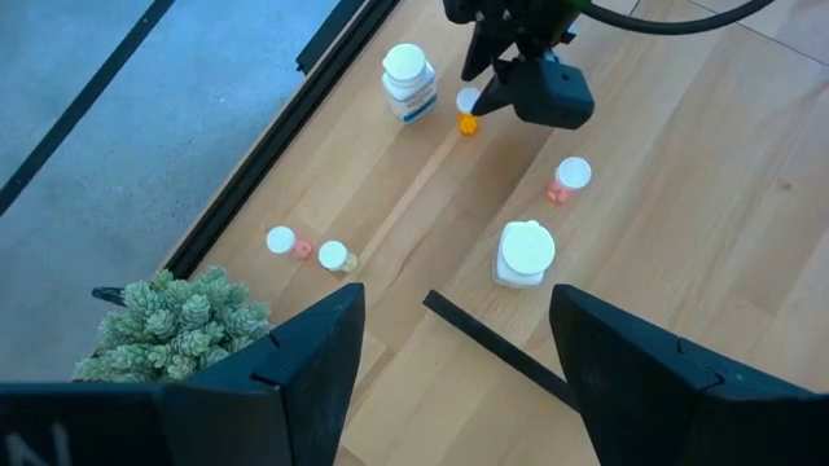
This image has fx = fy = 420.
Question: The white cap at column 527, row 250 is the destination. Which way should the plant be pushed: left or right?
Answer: right

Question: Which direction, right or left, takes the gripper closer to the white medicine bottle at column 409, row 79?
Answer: left

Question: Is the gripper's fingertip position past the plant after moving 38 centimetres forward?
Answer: yes

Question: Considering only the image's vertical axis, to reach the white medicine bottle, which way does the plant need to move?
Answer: up

